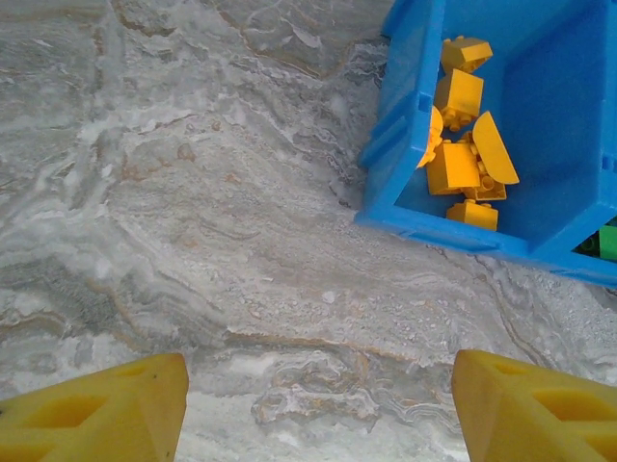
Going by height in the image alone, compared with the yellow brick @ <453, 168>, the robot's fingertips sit lower.
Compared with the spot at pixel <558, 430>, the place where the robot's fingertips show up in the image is higher.
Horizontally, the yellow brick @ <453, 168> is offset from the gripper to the right.
